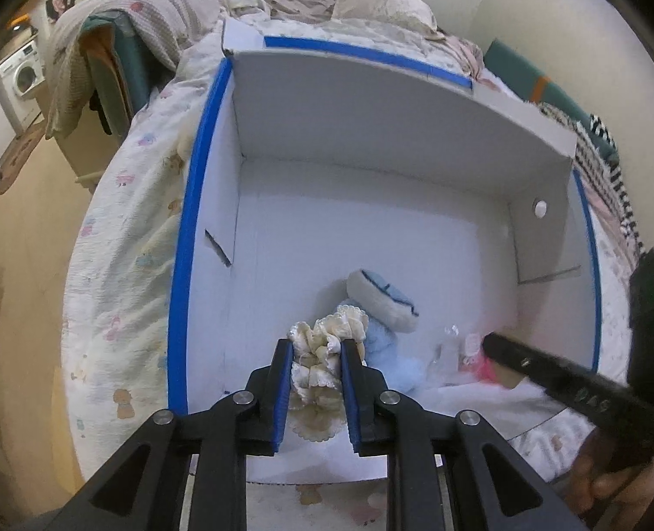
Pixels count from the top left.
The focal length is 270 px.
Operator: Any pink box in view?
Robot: no
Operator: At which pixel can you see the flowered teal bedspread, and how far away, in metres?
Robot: not found
